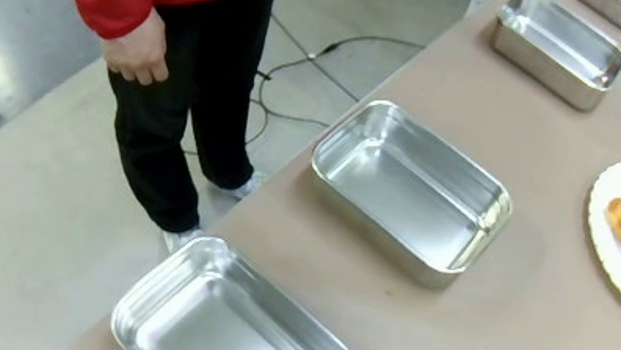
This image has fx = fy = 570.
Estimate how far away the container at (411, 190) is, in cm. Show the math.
Physical span ≈ 19.0 cm
Opposite edges: (339, 125), (481, 251)
Apparent span = √((481 − 339)² + (251 − 125)²) = 190 px
Depth = focal length × physical span / apparent span = 570 × 19.0 / 190 = 57.0 cm
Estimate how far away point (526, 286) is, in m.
0.54
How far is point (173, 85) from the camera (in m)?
0.96
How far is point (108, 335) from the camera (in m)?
0.49
